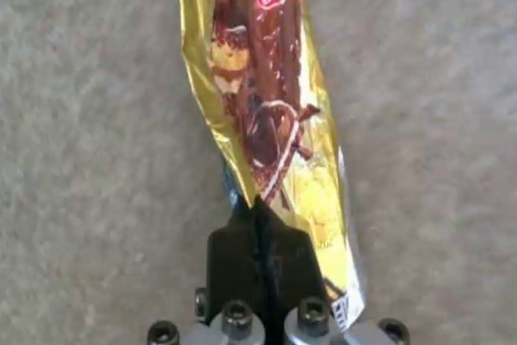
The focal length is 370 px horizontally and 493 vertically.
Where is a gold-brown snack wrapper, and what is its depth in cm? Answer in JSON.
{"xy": [251, 61], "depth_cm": 14.4}
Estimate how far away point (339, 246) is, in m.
0.14
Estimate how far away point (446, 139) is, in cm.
16.5
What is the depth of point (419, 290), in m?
0.14
